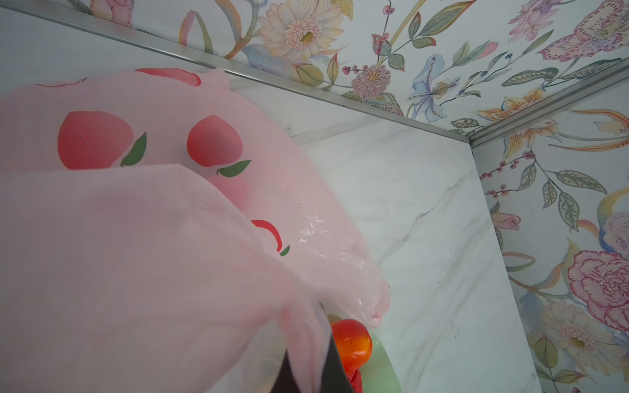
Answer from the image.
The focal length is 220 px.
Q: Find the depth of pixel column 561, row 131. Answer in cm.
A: 56.3 centimetres
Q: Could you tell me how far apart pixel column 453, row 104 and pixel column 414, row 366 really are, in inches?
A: 23.0 inches
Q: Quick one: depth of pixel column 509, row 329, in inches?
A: 20.3 inches
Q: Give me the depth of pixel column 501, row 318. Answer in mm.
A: 513 millimetres
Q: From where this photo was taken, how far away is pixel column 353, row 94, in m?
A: 0.516 metres
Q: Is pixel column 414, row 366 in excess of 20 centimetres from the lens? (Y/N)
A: Y
